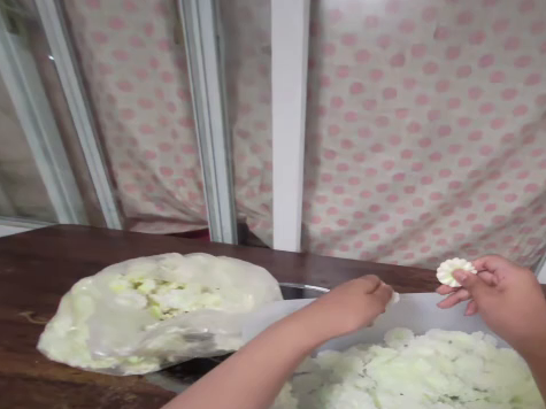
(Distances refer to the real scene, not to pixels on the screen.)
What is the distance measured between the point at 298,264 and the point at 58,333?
0.49m

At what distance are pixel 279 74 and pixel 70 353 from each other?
0.62m

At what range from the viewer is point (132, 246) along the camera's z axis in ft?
3.00

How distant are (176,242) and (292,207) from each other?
30.6 cm

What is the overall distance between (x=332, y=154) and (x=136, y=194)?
1.548ft

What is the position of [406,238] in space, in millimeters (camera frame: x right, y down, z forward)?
(299, 91, 804)

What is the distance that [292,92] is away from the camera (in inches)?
28.85

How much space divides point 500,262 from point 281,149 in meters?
0.56

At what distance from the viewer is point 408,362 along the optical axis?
32.9cm

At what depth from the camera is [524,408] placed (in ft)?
0.79

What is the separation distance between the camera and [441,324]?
41.9 cm

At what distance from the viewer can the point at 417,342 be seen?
0.39 m

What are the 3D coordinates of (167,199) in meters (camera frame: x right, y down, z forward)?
(-0.221, -0.002, 0.952)

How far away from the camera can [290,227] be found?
81.6 cm

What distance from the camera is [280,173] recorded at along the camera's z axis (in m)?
0.78

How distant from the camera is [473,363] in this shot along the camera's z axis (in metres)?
0.32

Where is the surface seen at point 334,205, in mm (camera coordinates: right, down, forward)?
(135, -1, 844)
